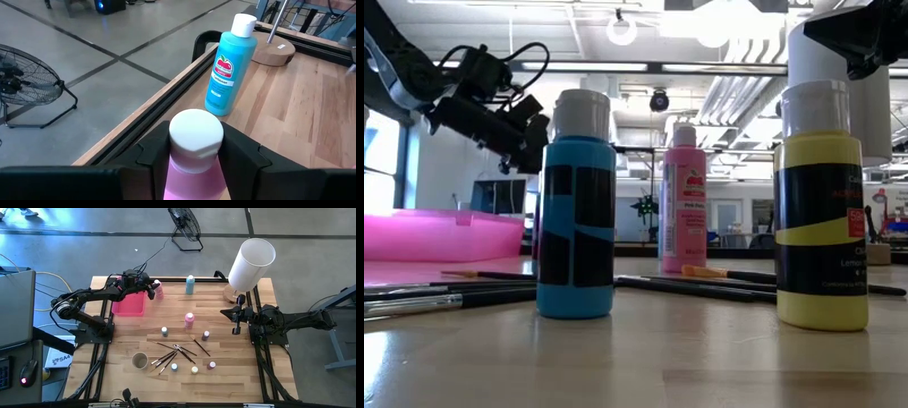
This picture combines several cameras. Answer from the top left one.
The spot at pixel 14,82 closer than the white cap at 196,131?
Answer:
no
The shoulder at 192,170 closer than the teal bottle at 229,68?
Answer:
yes
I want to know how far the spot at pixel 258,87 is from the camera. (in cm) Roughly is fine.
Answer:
The spot at pixel 258,87 sits about 39 centimeters away.
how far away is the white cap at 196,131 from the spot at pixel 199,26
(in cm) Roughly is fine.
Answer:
It comes to 308 centimeters.
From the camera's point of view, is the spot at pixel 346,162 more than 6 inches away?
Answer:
yes
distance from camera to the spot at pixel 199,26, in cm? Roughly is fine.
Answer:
Somewhere near 290 centimeters.
